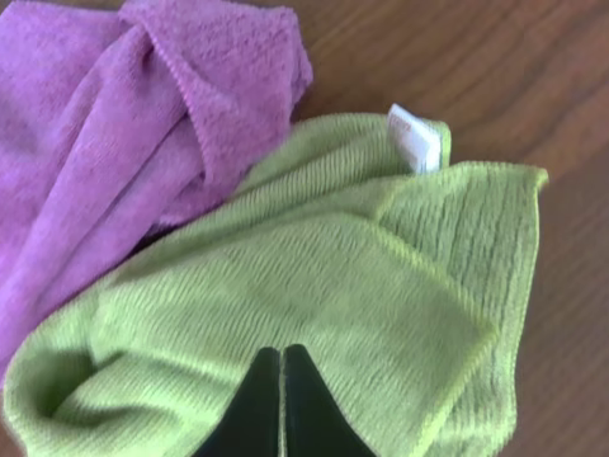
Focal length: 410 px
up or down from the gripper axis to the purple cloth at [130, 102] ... up
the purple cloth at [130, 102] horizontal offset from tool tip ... 5 cm left
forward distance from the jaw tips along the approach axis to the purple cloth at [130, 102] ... 8 cm
